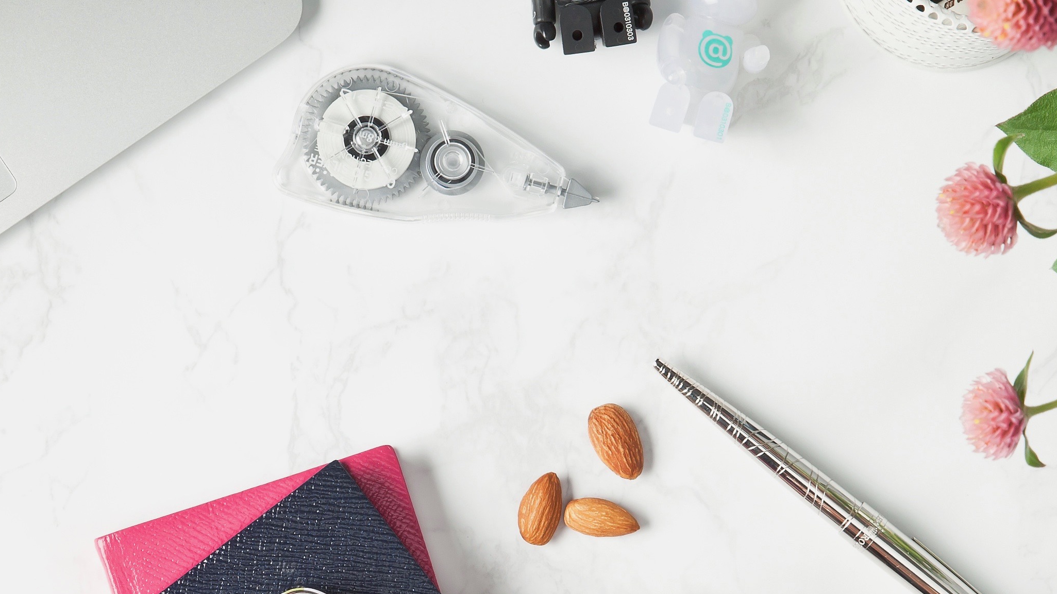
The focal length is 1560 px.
Length of the transparent correction tape roller at (414, 154) (longest side)?
8.5 centimetres

For a two-finger grasp, how wide is the transparent correction tape roller at (414, 154)?
3.8 centimetres

Q: distance between the transparent correction tape roller at (414, 154) and the silver ballpoint pen at (860, 526)?
15.6 centimetres

